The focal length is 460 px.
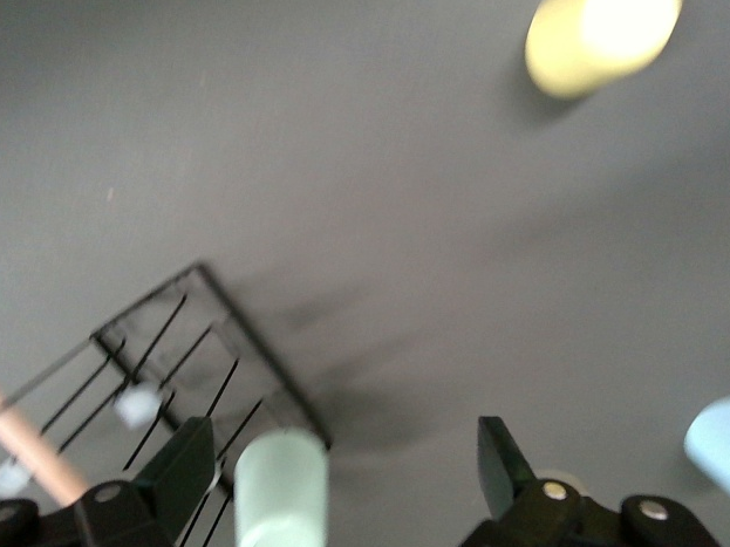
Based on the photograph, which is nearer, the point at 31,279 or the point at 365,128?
the point at 365,128

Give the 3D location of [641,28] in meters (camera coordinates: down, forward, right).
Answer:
(-0.142, 0.259, 0.160)

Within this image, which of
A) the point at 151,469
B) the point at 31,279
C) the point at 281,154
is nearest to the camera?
the point at 151,469

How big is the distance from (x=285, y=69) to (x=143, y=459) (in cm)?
41.1

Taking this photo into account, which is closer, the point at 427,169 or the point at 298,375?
the point at 427,169

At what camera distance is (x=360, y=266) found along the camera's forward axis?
1.313ft

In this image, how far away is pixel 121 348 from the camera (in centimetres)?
42.9

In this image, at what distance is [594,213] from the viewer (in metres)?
0.380

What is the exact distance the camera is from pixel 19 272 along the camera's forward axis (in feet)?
1.345

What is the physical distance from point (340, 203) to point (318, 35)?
0.129 metres

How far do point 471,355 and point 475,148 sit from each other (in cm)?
18.8

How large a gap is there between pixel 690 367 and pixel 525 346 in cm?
15.9

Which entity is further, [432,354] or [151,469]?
[432,354]

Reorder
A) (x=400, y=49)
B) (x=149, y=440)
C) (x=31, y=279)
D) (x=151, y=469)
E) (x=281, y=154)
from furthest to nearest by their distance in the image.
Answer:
(x=149, y=440), (x=31, y=279), (x=281, y=154), (x=400, y=49), (x=151, y=469)

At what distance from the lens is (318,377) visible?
436 mm

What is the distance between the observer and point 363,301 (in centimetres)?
41.0

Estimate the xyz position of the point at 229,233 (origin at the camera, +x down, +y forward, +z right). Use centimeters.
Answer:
(-3.5, 39.4, -11.8)

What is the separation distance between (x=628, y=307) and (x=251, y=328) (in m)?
0.344

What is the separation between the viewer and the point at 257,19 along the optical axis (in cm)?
34.2

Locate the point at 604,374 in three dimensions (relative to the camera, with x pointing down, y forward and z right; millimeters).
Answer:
(96, 426, 227)

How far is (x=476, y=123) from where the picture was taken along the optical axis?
36.1 cm

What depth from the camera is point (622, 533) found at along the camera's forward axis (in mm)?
96

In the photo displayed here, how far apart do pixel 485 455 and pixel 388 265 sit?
0.271 m
